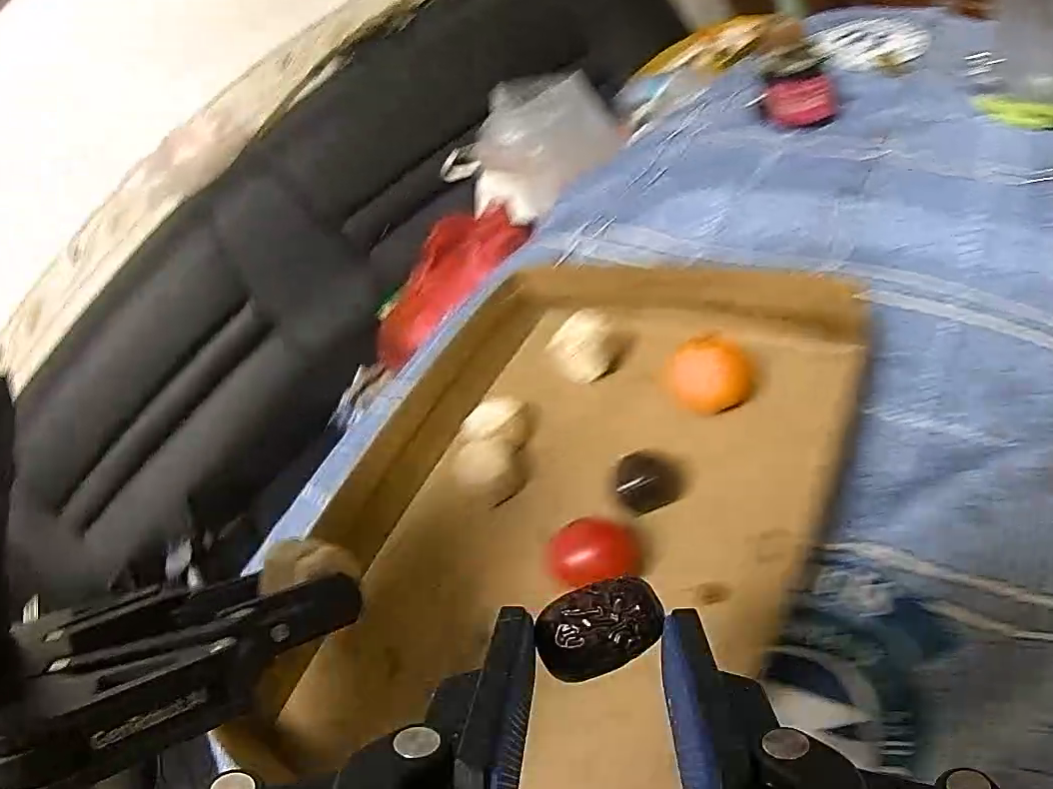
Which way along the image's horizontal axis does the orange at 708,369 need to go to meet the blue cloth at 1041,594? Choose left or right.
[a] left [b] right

[b] right

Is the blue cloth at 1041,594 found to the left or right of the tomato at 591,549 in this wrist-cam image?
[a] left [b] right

[b] right

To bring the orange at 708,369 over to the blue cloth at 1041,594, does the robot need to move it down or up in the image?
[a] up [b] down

[b] down

